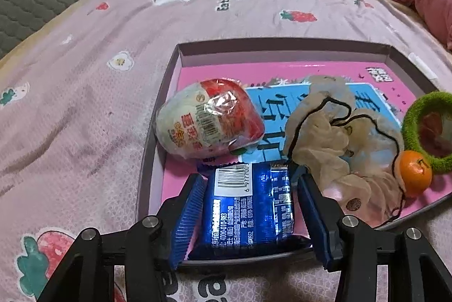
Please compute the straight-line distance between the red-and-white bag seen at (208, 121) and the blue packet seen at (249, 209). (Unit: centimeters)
5.8 cm
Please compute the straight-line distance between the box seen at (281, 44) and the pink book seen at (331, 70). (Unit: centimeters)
6.9 cm
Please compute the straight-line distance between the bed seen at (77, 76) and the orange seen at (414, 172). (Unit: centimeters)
36.1 cm
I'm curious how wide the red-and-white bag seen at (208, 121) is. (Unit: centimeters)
Maybe 7.2 cm.
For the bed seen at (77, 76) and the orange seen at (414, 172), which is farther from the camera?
It's the bed.
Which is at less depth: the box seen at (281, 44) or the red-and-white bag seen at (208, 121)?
Pretty sure it's the red-and-white bag.
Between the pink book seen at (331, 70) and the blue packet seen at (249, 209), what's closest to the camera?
Looks like the blue packet.
